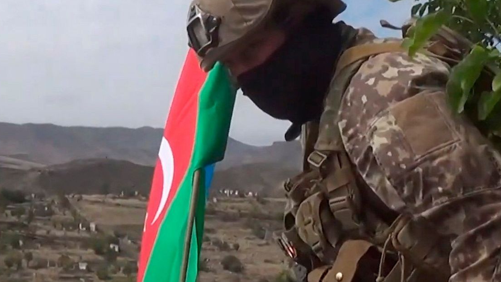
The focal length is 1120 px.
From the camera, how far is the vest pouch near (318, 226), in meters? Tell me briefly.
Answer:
2.0 m from the camera.
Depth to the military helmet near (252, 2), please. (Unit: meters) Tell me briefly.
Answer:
Roughly 2.2 m.
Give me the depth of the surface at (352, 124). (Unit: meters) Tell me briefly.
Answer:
1.9 m from the camera.
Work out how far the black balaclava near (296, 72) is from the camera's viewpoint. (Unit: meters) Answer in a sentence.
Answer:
The depth is 2.1 m.
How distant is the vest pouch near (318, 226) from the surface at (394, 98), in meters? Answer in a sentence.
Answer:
My estimate is 0.3 m.
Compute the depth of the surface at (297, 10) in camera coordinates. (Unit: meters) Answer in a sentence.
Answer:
The depth is 2.2 m.
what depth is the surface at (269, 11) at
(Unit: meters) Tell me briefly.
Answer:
Roughly 2.1 m from the viewpoint.
